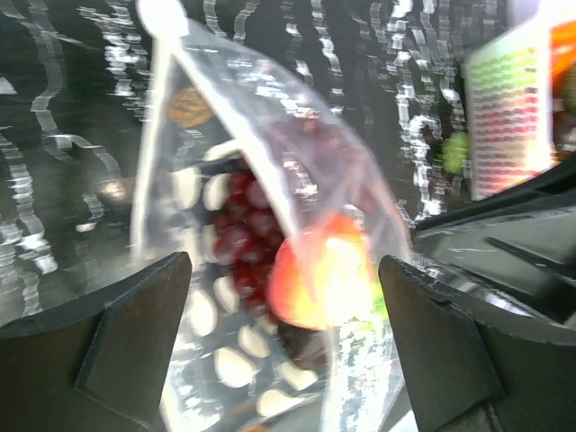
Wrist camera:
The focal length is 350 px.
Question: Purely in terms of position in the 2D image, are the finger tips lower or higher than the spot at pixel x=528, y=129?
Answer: Lower.

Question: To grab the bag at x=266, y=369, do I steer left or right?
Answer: Left.

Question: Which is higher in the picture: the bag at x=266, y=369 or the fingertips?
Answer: The fingertips.

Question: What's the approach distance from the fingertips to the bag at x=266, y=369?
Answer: 1.0 inches.

